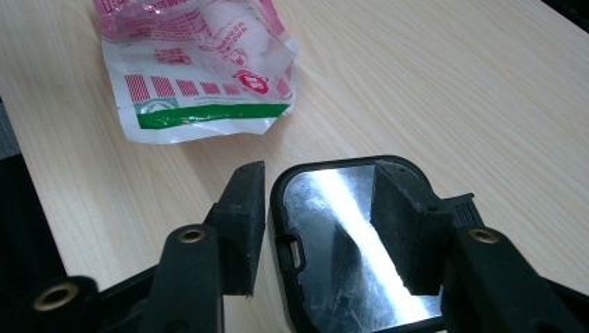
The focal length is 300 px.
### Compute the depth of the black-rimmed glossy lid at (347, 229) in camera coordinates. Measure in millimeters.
around 126 mm

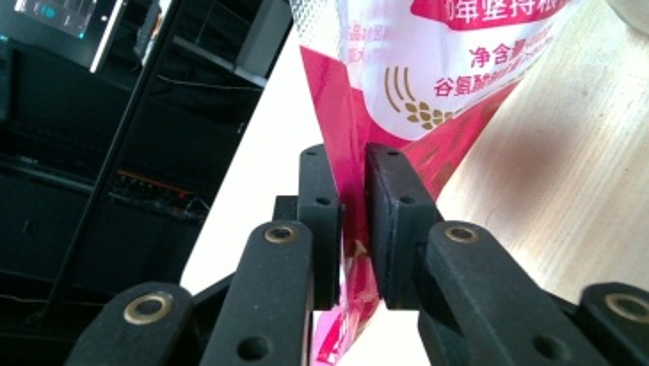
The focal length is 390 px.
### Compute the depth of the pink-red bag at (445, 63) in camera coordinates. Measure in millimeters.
around 120 mm

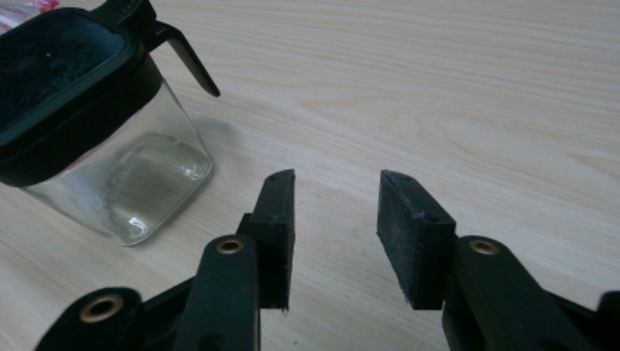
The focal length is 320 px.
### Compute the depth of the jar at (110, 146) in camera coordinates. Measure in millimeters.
around 130 mm

